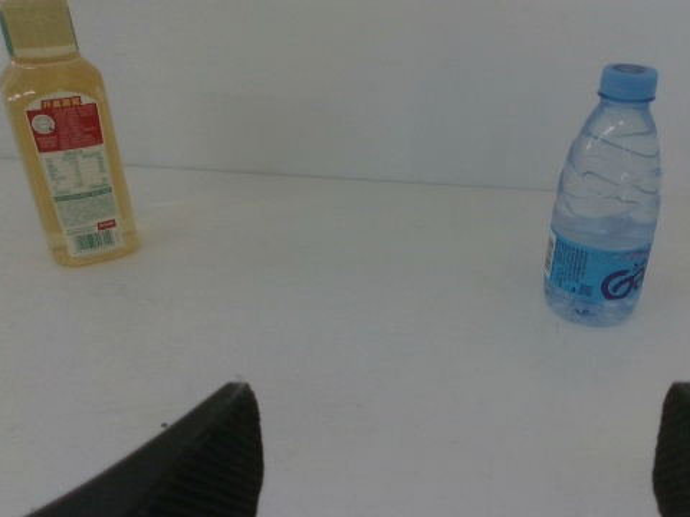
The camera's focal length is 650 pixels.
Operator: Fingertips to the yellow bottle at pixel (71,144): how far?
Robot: 41 cm
